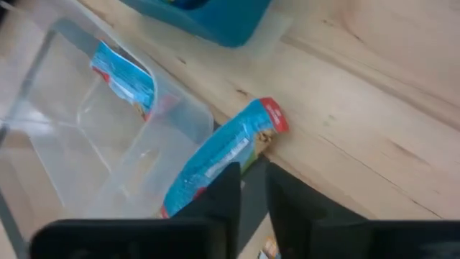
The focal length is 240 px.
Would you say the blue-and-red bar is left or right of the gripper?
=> left
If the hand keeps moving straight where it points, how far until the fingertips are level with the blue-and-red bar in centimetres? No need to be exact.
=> 13
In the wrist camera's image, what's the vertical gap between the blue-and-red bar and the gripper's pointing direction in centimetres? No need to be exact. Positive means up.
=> +2
